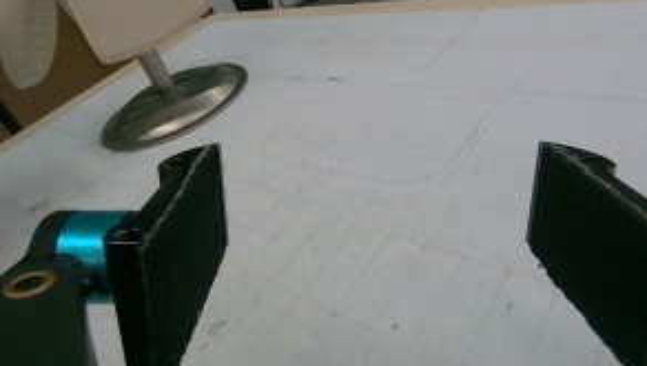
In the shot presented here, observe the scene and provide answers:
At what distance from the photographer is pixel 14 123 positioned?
1754 millimetres

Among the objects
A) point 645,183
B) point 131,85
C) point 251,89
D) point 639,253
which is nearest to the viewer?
point 639,253

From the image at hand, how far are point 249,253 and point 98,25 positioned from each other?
0.216 meters

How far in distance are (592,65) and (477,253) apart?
162 millimetres

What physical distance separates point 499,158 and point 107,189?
0.278m

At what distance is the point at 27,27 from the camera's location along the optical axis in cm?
35.5

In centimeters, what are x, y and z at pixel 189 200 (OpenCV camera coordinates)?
(-2.3, 0.3, 8.5)

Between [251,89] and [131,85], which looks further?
[131,85]

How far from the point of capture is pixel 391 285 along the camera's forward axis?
0.690ft

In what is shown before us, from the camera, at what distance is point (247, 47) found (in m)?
0.517

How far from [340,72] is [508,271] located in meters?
0.243

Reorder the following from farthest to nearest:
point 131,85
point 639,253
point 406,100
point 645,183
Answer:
1. point 131,85
2. point 406,100
3. point 645,183
4. point 639,253

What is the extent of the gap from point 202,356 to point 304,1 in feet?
8.676

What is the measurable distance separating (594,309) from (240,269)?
0.191 metres

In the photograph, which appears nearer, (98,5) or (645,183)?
(645,183)

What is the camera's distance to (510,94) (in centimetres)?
29.1

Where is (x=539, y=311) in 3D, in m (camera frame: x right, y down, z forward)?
(0.080, 0.047, 0.179)

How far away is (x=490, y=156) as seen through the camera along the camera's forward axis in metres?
0.253

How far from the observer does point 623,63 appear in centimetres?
27.8

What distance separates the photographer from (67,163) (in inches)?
16.84

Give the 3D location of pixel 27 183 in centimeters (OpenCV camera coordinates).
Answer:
(-25.9, 0.0, 42.1)

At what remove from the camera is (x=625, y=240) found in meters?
0.070
